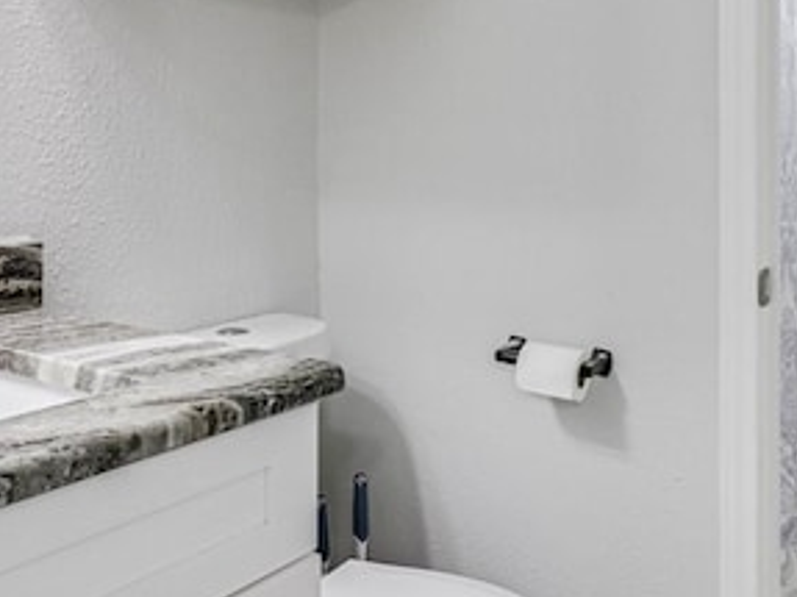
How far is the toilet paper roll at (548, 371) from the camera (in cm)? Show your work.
Opposite edges: (514, 367), (593, 379)
Actual size ~ 12.8 cm
Size in the image = sqrt((593 - 514)**2 + (379 - 367)**2) = 80 px
Focal length ~ 980 px
Depth = focal length * actual size / size in the image = 980 * 12.8 / 80 = 156.8 cm
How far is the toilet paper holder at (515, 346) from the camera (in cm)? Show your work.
Opposite edges: (494, 351), (612, 369)
Actual size ~ 19.2 cm
Size in the image = sqrt((612 - 494)**2 + (369 - 351)**2) = 119 px
Depth = focal length * actual size / size in the image = 980 * 19.2 / 119 = 158.1 cm
